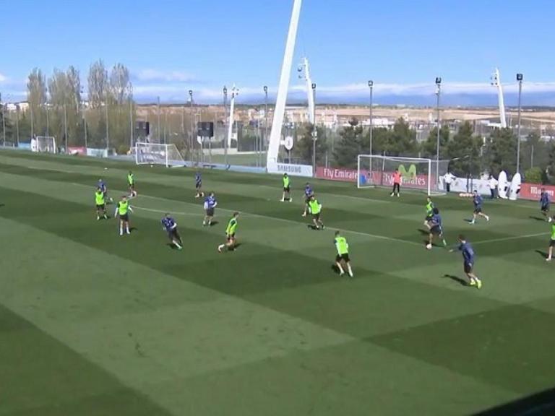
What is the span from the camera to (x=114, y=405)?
449 inches

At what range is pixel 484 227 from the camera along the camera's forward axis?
105ft

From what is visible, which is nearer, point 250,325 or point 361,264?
point 250,325

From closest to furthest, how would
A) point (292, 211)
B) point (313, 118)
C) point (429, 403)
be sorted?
point (429, 403) → point (292, 211) → point (313, 118)

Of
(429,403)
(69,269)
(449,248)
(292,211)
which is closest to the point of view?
(429,403)

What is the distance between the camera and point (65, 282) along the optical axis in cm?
2002

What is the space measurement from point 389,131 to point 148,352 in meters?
58.9

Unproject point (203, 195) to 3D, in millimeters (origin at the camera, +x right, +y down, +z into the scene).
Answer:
(-4716, -805, 44239)

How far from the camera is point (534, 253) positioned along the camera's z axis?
25.4m

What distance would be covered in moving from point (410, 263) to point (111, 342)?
11.8 m

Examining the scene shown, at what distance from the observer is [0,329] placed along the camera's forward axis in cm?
1545

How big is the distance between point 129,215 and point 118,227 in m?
4.43

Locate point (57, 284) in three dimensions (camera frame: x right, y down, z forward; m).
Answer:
(-6.30, 2.18, 19.75)

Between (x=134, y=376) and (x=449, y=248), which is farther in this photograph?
(x=449, y=248)

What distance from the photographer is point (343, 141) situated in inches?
2569

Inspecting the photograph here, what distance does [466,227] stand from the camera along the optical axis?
31.9 m

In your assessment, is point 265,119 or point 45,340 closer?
point 45,340

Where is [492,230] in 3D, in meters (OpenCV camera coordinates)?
(9.45, 0.97, 31.01)

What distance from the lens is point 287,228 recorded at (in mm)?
30440

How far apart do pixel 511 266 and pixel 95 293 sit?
43.3ft

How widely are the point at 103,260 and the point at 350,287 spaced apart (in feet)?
28.1

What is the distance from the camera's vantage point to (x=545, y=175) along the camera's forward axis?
163ft

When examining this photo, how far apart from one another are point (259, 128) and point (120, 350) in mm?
65307
